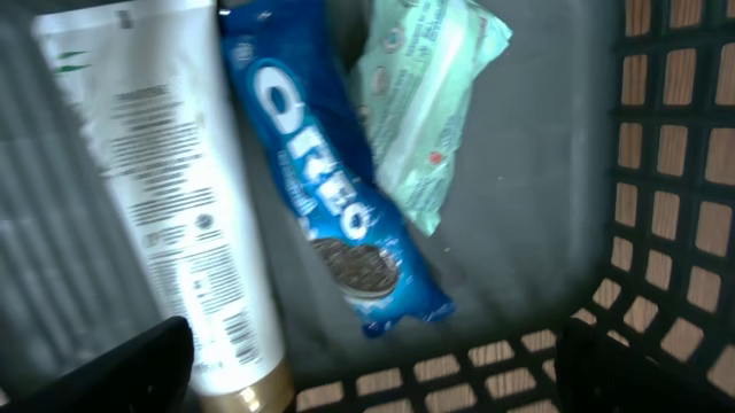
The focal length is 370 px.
What distance along the pointing axis separates the jaws from the blue Oreo pack near <277, 47>? Tell me briefly. About 9.9 centimeters along the axis.
What distance along the pointing axis separates the jaws from the pale mint packet near <438, 39>? Tell me briefly. About 10.8 centimeters along the axis.
Teleop check: in the wrist view, should I jog up or down to line up with the pale mint packet near <438, 39>, and how far? Tell me briefly. Roughly 6.7 centimeters up.
Left/right offset of the pale mint packet near <438, 39> with respect to the end effector? Tell me briefly. 3.1 centimeters to the right, more or less.
Give me the side offset to the blue Oreo pack near <277, 47>, measured from the fingertips. Answer in a sentence. I'd say 3.8 centimeters to the left.
